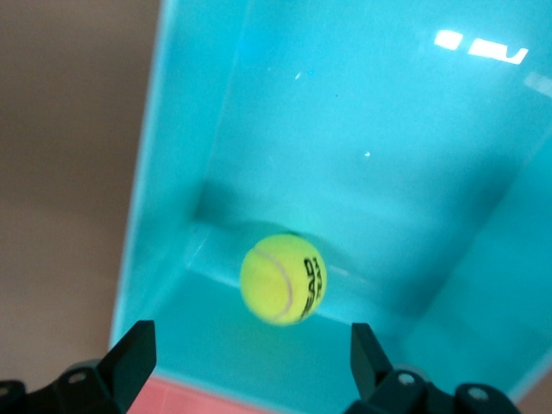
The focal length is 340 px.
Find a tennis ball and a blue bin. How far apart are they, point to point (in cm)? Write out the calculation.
Tennis ball: pixel (282, 276), depth ≈ 23.1 cm
Blue bin: pixel (378, 129), depth ≈ 23.5 cm
Gap in the image plane ≈ 12.3 cm
Depth gap = 23.5 - 23.1 = 0.4 cm
Distance = √(gap in the image plane² + depth gap²) = √(12.3² + 0.4²) = 12.3 cm
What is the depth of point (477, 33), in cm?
20.5
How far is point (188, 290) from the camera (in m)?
0.284
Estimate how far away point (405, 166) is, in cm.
24.4
